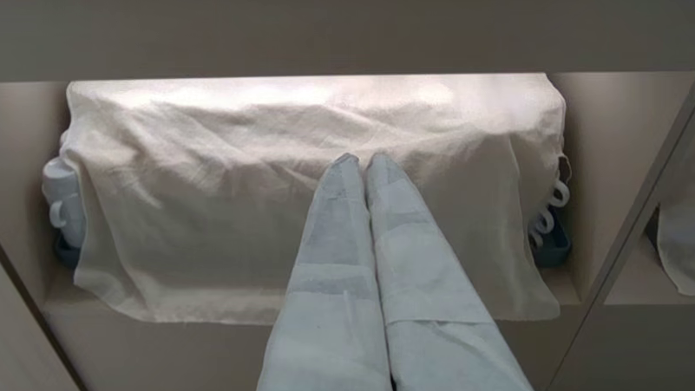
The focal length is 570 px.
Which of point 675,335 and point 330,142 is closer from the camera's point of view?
point 330,142

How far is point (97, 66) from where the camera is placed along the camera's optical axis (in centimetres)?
54.1

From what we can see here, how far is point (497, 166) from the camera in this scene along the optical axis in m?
0.79

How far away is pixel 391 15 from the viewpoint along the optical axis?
1.699 ft

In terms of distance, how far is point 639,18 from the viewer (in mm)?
538

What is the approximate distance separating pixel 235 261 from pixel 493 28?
1.657 feet

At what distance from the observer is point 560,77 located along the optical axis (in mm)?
900

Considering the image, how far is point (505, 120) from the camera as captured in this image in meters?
0.81

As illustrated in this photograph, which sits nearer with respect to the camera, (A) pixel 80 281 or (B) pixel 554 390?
(A) pixel 80 281

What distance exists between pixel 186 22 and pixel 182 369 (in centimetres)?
63.3

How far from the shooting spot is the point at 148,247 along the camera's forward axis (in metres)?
0.83

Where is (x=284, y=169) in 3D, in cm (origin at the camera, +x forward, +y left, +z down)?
(80.7, 9.1, -3.7)

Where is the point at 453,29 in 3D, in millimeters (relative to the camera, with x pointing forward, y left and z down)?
(533, -98, -154)

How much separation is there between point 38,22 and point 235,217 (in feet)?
1.28

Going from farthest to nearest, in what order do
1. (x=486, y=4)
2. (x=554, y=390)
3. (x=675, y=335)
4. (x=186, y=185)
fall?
(x=554, y=390), (x=675, y=335), (x=186, y=185), (x=486, y=4)

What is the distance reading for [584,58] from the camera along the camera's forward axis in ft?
1.86

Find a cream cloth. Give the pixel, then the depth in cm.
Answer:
(193, 188), 81.1 cm

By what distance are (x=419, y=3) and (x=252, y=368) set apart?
0.67 m
